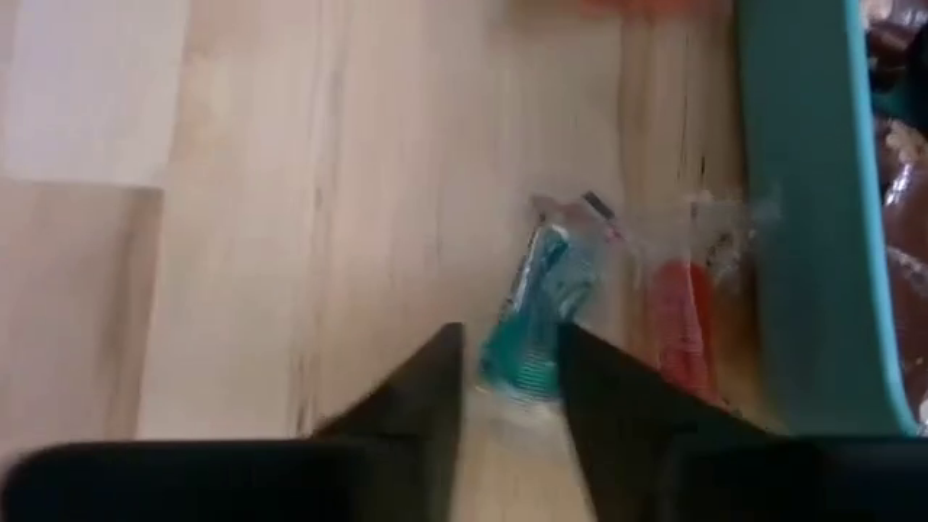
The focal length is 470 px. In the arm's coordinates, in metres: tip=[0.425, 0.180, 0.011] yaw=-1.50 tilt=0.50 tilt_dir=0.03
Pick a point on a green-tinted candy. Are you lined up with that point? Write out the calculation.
Green-tinted candy: at (535, 313)
Where the gripper would land: (512, 340)
Offset right in the image ≈ 0.005 m
Offset up in the image ≈ 0.007 m
Image right, in the arm's axes = (cos(yaw), sin(yaw)) = (cos(-1.50), sin(-1.50)) = (0.071, -0.997)
Image up, in the arm's axes = (-sin(yaw), cos(yaw)) = (0.997, 0.071)
Move = offset right × image right + offset up × image up = 0.005 × (0.071, -0.997) + 0.007 × (0.997, 0.071) = (0.007, -0.004) m
Target = tip + move = (0.425, 0.180) + (0.007, -0.004) = (0.432, 0.176) m
Distance to move = √(0.007² + (-0.004)²) = 0.008 m
Lined up (within 0.02 m)? 0.008 < 0.02, so yes
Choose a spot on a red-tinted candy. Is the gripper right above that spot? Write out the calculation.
Red-tinted candy: at (674, 313)
Where the gripper would land: (512, 340)
Offset right in the image ≈ 0.043 m
Offset up in the image ≈ 0.007 m
Image right, in the arm's axes = (cos(yaw), sin(yaw)) = (cos(-1.50), sin(-1.50)) = (0.071, -0.997)
Image up, in the arm's axes = (-sin(yaw), cos(yaw)) = (0.997, 0.071)
Move = offset right × image right + offset up × image up = 0.043 × (0.071, -0.997) + 0.007 × (0.997, 0.071) = (0.010, -0.042) m
Target = tip + move = (0.425, 0.180) + (0.010, -0.042) = (0.435, 0.138) m
Distance to move = √(0.010² + (-0.042)²) = 0.043 m
Lined up (within 0.02 m)? 0.043 ≥ 0.02, so no
